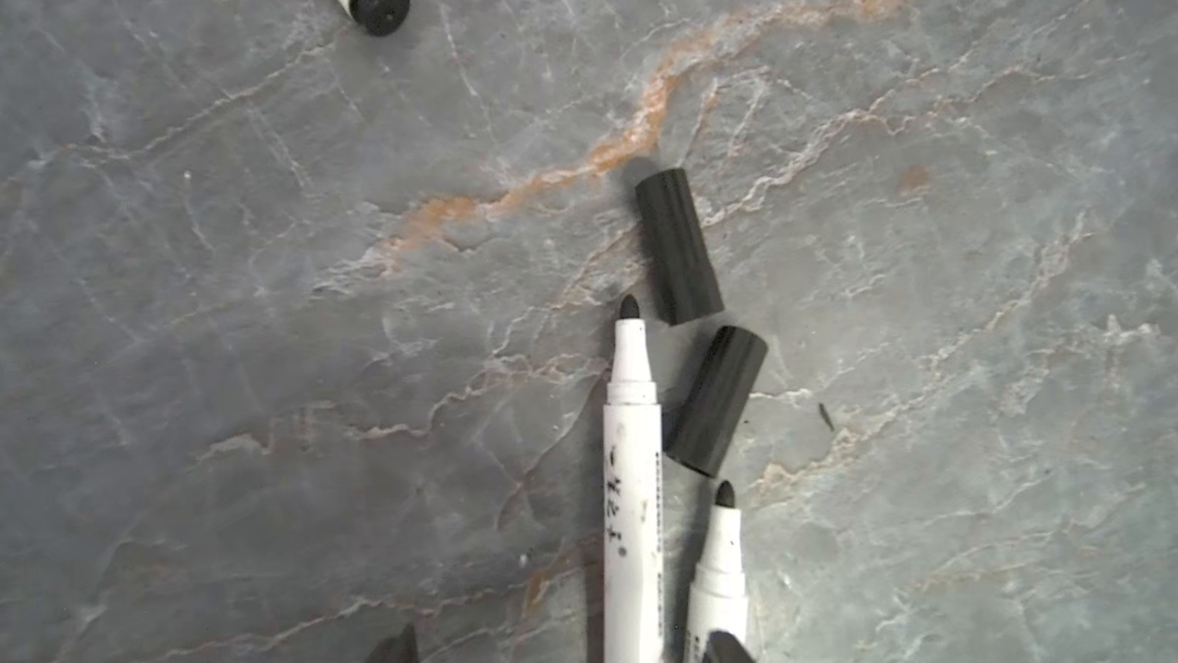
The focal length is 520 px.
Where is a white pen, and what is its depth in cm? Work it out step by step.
Pixel: (632, 410)
Edges: (604, 569), (661, 569)
Size in pixels = 661 - 604 = 57 px
Physical size ≈ 1.3 cm
Depth = focal length × physical size / size in pixels = 520 × 1.3 / 57 = 11.9 cm
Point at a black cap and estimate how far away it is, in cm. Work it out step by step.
Pixel: (715, 404)
Edges: (688, 466), (745, 330)
Size in pixels = √((745 - 688)² + (466 - 330)²) = 147 px
Physical size ≈ 3.4 cm
Depth = focal length × physical size / size in pixels = 520 × 3.4 / 147 = 12.0 cm
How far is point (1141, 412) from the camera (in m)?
0.16
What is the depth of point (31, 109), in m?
0.11
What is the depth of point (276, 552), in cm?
11.7
